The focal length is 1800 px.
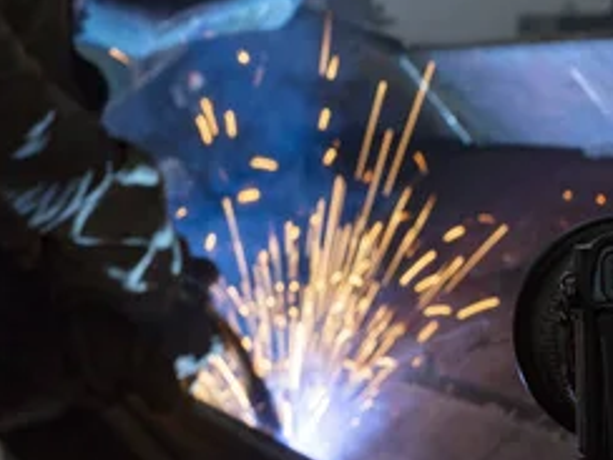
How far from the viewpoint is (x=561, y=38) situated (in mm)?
2369

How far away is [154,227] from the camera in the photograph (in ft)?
7.57

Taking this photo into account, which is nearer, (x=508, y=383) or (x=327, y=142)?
(x=508, y=383)

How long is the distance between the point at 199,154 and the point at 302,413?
0.85 metres

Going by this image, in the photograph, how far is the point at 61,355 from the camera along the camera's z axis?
2383 mm

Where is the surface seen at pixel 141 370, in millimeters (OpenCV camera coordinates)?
(-214, 184, 2366)

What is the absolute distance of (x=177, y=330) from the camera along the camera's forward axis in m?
2.36

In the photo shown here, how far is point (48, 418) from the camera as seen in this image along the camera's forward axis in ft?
9.86

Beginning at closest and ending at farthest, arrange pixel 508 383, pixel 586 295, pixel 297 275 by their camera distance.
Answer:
pixel 586 295 → pixel 508 383 → pixel 297 275

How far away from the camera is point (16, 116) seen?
2.08m

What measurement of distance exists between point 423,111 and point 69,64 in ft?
2.36

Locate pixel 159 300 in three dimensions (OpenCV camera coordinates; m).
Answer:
(-0.19, 0.09, 2.33)

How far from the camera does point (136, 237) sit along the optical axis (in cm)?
229

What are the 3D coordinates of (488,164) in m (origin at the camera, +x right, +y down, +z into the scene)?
(0.27, -0.10, 2.68)

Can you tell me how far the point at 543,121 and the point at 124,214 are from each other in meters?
0.67

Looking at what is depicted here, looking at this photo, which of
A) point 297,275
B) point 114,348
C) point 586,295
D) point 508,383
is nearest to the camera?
point 586,295

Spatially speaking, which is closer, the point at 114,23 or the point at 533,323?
the point at 533,323

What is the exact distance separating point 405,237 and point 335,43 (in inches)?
20.3

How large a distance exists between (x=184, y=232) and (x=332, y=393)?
0.71m

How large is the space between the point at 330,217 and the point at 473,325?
2.22ft

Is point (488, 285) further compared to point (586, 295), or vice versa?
point (488, 285)

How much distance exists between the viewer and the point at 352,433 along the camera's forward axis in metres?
2.24

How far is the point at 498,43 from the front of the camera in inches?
101
